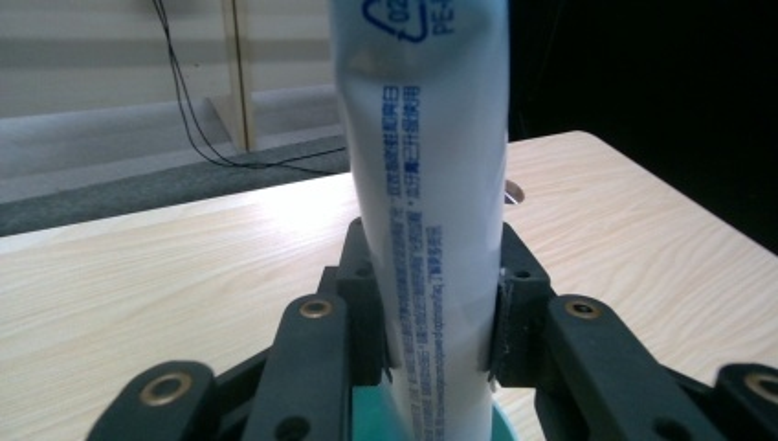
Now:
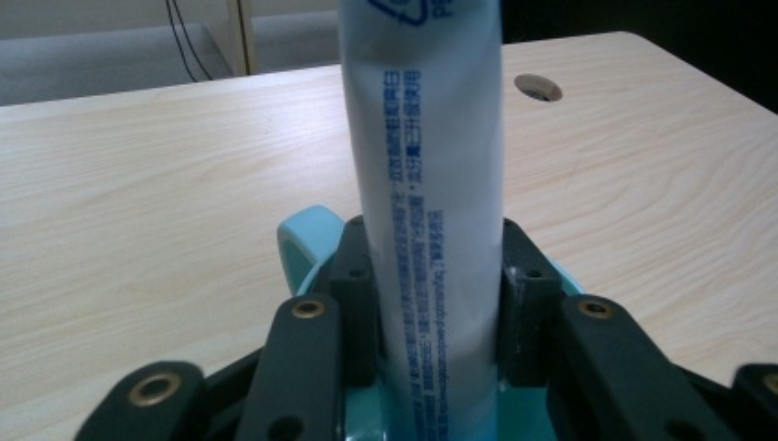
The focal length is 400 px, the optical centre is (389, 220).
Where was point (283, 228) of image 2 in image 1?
hidden
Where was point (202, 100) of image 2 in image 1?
[222, 214]
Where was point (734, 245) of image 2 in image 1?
[663, 336]
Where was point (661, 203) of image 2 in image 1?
[603, 298]
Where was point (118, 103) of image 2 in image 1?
[153, 220]
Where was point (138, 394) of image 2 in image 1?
on the gripper
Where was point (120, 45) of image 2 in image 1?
[126, 113]
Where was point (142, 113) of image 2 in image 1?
[173, 228]
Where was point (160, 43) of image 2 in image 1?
[165, 112]
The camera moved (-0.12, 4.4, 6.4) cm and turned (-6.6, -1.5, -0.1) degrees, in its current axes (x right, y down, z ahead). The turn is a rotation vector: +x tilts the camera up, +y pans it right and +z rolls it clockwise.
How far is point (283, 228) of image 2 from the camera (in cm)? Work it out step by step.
Same point in image 1: hidden, so can't triangulate
Depth ≈ 13.1 cm
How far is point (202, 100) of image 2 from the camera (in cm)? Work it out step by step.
Same point in image 1: (222, 214)
Lens distortion: small
Corrected for the turn = (222, 214) rotated by (6.6, 1.5, 0.1) degrees = (233, 168)
Parallax in y = 168 − 100 = 68 px
Pixels from centre = 168 − 220 = -52 px
Depth = (focal length × move down − pixels from centre × move ahead) / parallax = (400 × 4.4 − (-52) × 6.4) / 68 = (1760 − (-332.8)) / 68 = 2092.8 / 68 = 30.8 cm
